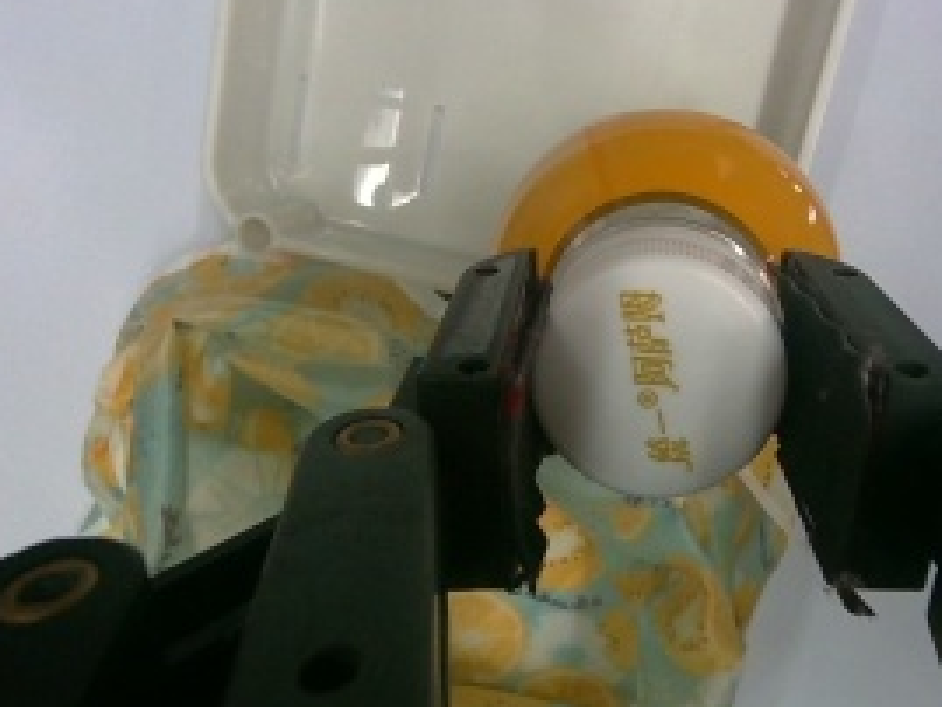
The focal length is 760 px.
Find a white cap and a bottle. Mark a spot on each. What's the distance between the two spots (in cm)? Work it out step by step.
White cap: at (656, 376), depth: about 9.3 cm
Bottle: at (663, 211), depth: about 11.1 cm
Difference across the image: about 2.2 cm
Depth difference = 11.1 - 9.3 = 1.8 cm
Total distance = sqrt(difference across the image^2 + depth difference^2) = sqrt(2.2^2 + 1.8^2) = 2.8 cm
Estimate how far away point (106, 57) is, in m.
0.302
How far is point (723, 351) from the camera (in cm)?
9.1
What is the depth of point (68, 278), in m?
0.325
